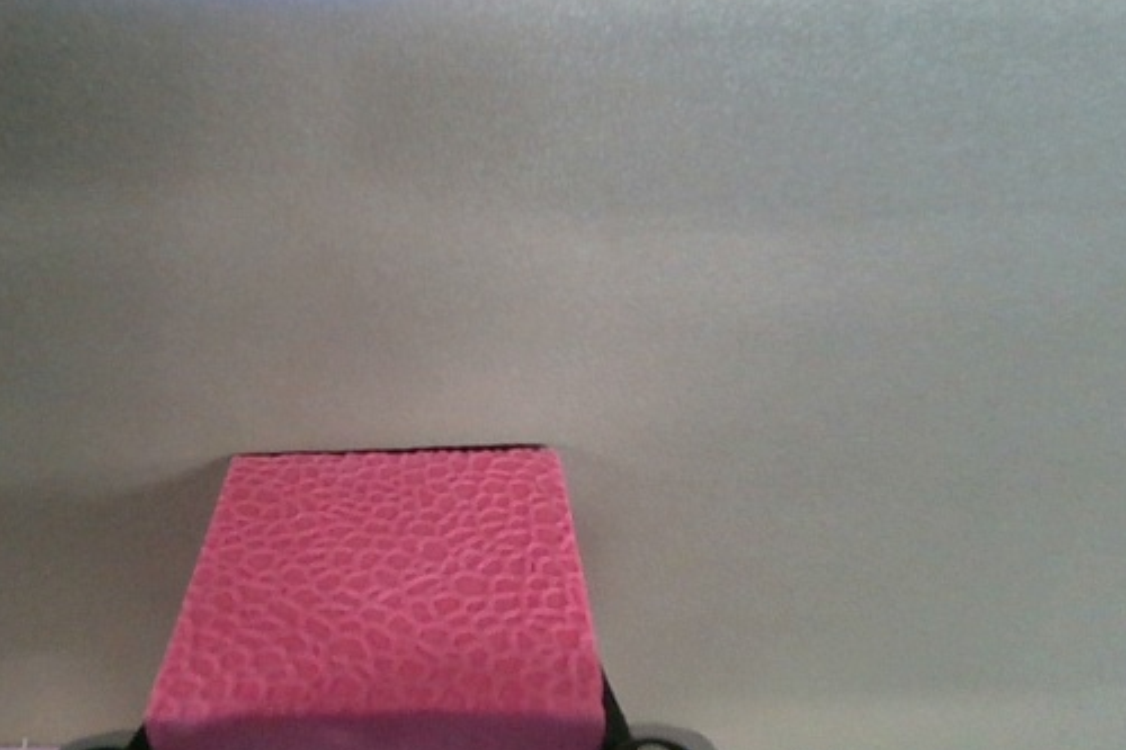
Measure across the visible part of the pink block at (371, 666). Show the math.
Physical span ≈ 5.9 cm
Edge pixels: (163, 666), (597, 666)
Apparent span = 597 - 163 = 434 px
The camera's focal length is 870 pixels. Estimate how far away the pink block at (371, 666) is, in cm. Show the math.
Distance from the camera = focal length × physical span / apparent span = 870 × 5.9 / 434 = 11.8 cm
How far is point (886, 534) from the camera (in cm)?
17.9
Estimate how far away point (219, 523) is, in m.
0.145
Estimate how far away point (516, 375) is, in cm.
15.9
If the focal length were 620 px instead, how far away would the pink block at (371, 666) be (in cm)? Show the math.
Distance from the camera = focal length × physical span / apparent span = 620 × 5.9 / 434 = 8.4 cm
